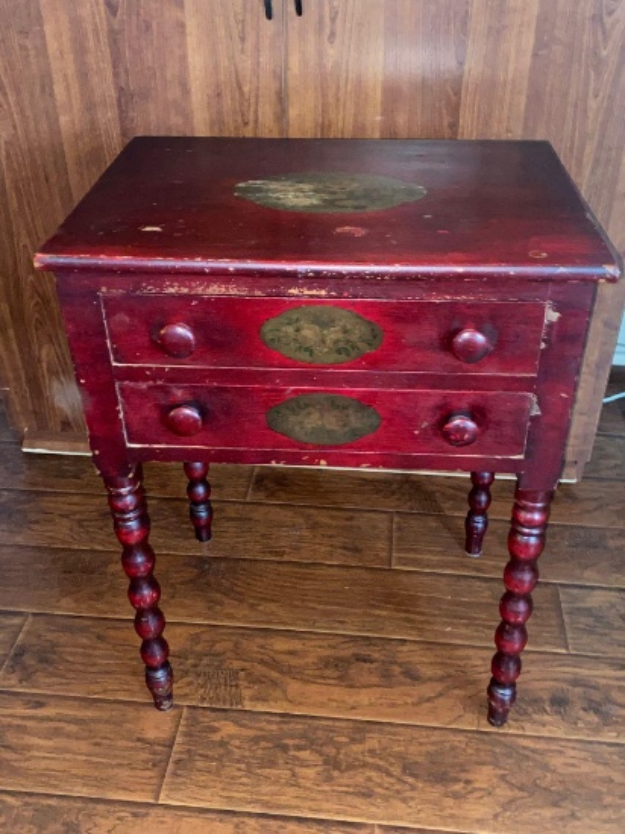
(1) larger object among the upper drawer at column 326, row 334 and the table top at column 336, row 210?
Solution: the table top
(2) What does the lower drawer at column 325, row 419 measure lengthwise?
Solution: 0.43 meters
(3) Between the table top at column 336, row 210 and the lower drawer at column 325, row 419, what's the distance?
Solution: 0.22 meters
